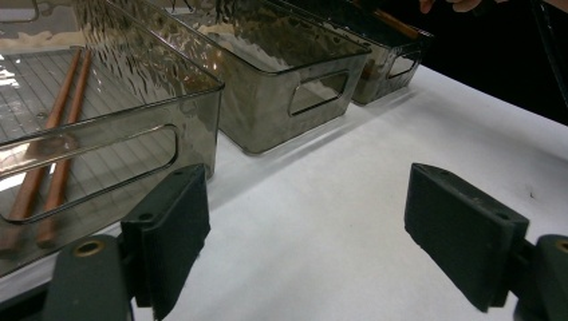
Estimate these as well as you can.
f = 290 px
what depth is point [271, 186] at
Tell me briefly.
The camera's distance to point [271, 186] comes out to 0.23 meters.
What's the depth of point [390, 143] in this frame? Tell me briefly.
Along the camera's viewing axis, point [390, 143] is 0.31 meters out.
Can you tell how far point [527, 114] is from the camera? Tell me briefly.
Point [527, 114] is at a depth of 0.47 meters.
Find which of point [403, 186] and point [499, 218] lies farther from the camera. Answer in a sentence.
Of point [403, 186] and point [499, 218], the more distant from the viewpoint is point [403, 186].
